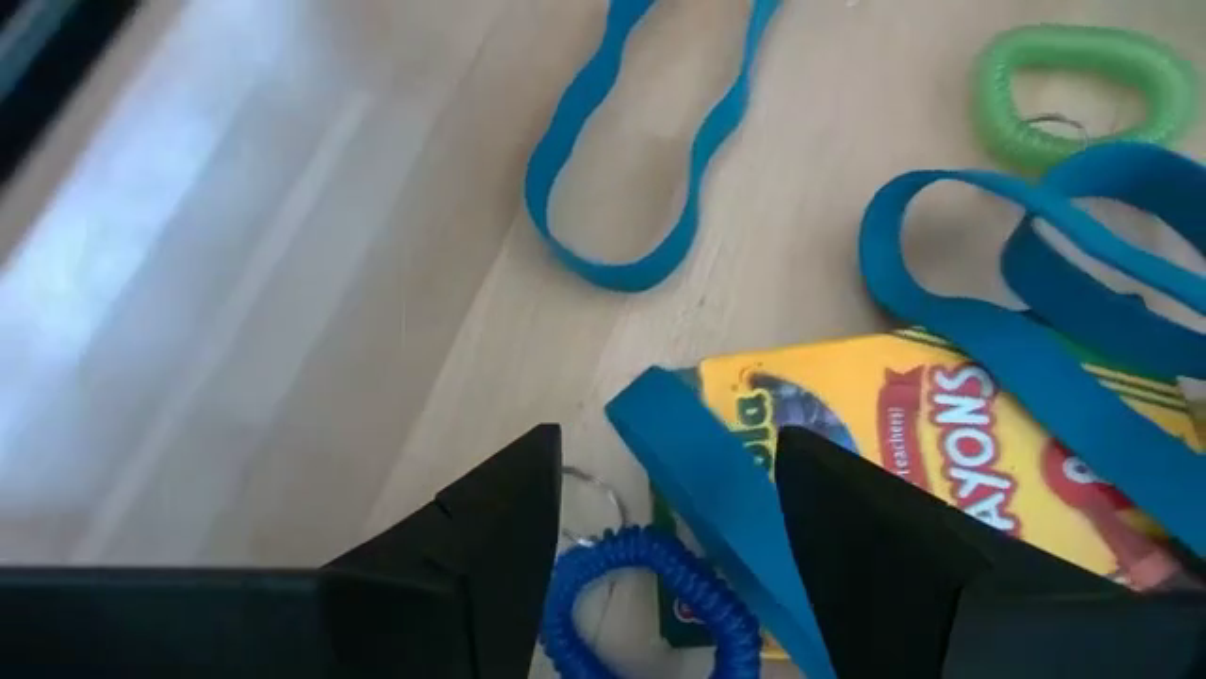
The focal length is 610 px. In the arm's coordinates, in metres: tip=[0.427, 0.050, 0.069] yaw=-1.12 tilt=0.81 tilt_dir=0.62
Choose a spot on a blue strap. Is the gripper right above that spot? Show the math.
Blue strap: at (707, 481)
Going straight down, the gripper lands at: (677, 485)
Gap right in the image ≈ 0.007 m
Gap up in the image ≈ 0.000 m
Image right, in the arm's axes = (cos(yaw), sin(yaw)) = (cos(-1.12), sin(-1.12)) = (0.436, -0.900)
Image up, in the arm's axes = (-sin(yaw), cos(yaw)) = (0.900, 0.436)
Move = gap right × image right + gap up × image up = 0.007 × (0.436, -0.900) + 0.000 × (0.900, 0.436) = (0.003, -0.006) m
Goal = tip + move = (0.427, 0.050) + (0.003, -0.006) = (0.430, 0.044) m
Distance to move = √(0.003² + (-0.006)²) = 0.007 m
Lined up (within 0.02 m)? 0.007 < 0.02, so yes
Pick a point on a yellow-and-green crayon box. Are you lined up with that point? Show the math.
Yellow-and-green crayon box: at (905, 453)
Going straight down, the gripper lands at: (677, 485)
Gap right in the image ≈ 0.051 m
Gap up in the image ≈ 0.007 m
Image right, in the arm's axes = (cos(yaw), sin(yaw)) = (cos(-1.12), sin(-1.12)) = (0.436, -0.900)
Image up, in the arm's axes = (-sin(yaw), cos(yaw)) = (0.900, 0.436)
Move = gap right × image right + gap up × image up = 0.051 × (0.436, -0.900) + 0.007 × (0.900, 0.436) = (0.029, -0.043) m
Goal = tip + move = (0.427, 0.050) + (0.029, -0.043) = (0.456, 0.007) m
Distance to move = √(0.029² + (-0.043)²) = 0.052 m
Lined up (within 0.02 m)? 0.052 ≥ 0.02, so no
